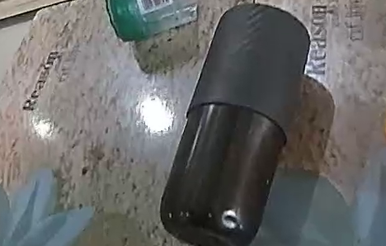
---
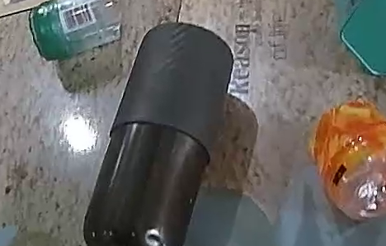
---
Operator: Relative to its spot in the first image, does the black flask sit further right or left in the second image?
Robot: left
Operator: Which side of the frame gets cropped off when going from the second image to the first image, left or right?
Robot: right
